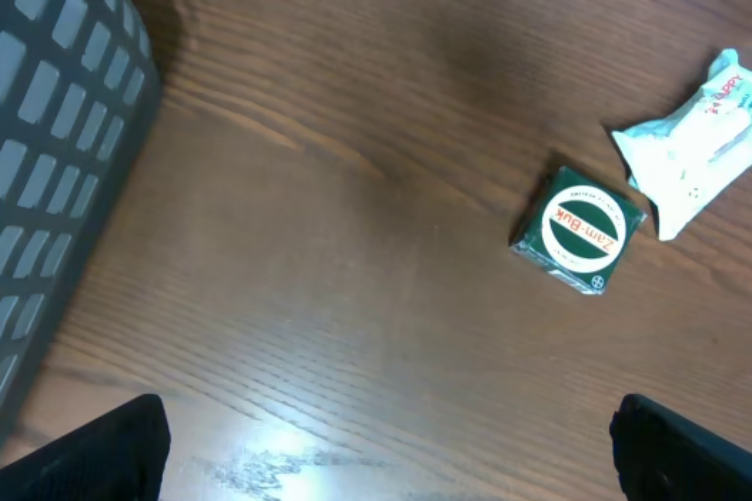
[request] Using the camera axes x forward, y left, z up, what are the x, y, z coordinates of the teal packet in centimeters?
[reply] (29.6, -12.2, 1.6)
